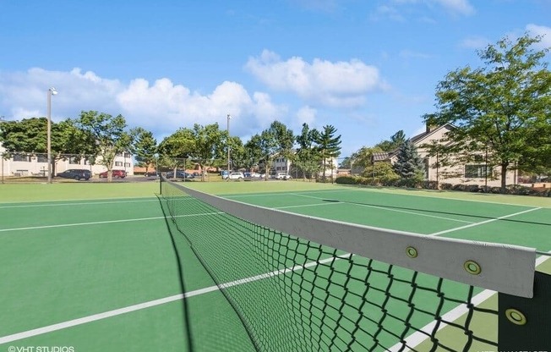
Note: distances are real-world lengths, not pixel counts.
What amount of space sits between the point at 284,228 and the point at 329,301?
1.88m

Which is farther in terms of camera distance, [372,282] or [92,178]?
[92,178]

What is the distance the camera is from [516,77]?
63.4 feet

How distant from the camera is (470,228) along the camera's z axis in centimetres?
782

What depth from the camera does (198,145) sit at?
3288 cm

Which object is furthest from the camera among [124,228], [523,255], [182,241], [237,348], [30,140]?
[30,140]

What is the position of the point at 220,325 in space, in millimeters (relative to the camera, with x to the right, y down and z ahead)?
(-551, 1509, 2857)

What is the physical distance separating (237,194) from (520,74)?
20.8 metres

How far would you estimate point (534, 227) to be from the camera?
8.05 metres

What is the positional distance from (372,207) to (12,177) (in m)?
29.3

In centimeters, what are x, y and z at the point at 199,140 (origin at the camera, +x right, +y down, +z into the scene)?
(-868, -412, 3241)

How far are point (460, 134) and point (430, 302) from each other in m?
21.5

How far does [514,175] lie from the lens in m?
29.9

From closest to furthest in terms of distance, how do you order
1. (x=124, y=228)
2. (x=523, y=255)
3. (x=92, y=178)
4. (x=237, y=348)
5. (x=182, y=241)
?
1. (x=523, y=255)
2. (x=237, y=348)
3. (x=182, y=241)
4. (x=124, y=228)
5. (x=92, y=178)

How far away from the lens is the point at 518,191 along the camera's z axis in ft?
64.6

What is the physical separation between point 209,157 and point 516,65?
2890cm

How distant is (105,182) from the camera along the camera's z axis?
86.9 ft

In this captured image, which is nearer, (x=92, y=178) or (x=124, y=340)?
(x=124, y=340)

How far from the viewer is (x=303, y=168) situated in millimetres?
44562

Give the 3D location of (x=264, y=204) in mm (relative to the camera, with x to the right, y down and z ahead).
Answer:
(-517, 1282, 12789)

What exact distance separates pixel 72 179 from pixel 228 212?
30894 millimetres

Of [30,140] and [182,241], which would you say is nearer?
[182,241]

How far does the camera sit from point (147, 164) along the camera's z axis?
130ft
